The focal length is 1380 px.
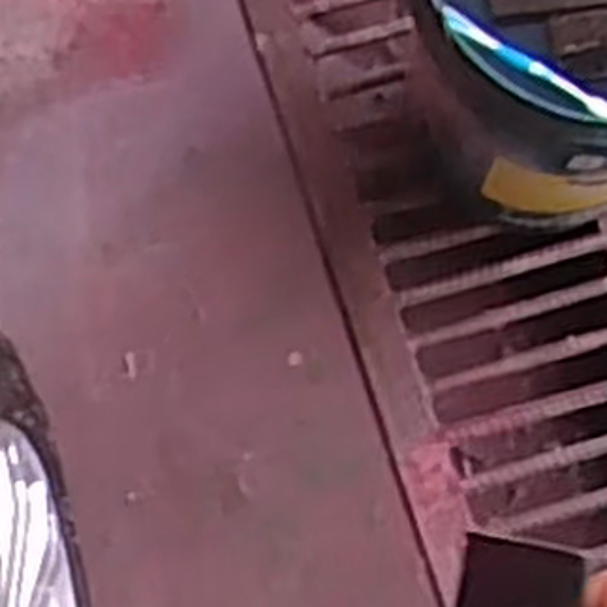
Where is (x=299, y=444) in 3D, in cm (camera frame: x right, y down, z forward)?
(-0.4, 13.8, 135.5)

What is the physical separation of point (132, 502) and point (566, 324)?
492 millimetres

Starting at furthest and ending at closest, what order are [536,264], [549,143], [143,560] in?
1. [536,264]
2. [143,560]
3. [549,143]

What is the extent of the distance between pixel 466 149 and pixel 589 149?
15.3 cm

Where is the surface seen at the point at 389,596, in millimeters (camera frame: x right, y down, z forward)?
(80, 272, 1287)

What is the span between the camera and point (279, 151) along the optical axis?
1440mm

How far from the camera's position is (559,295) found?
1469 mm

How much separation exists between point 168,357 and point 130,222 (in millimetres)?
149

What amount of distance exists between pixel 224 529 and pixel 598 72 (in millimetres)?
548

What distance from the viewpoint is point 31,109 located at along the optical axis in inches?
57.76

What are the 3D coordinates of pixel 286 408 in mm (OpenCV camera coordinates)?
(-17, 104, 1366)

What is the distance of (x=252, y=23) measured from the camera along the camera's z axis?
1.499 m

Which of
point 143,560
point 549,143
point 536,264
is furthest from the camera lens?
point 536,264

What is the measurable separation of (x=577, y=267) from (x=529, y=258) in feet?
0.180

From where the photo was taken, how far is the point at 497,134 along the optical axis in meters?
1.175

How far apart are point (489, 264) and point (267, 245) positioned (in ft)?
0.764

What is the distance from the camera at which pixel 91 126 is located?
1456 mm

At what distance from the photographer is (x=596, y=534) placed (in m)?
1.426

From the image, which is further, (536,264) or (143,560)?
(536,264)

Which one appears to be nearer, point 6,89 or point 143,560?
point 143,560

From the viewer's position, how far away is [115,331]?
1392 millimetres

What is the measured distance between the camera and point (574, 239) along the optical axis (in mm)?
1454
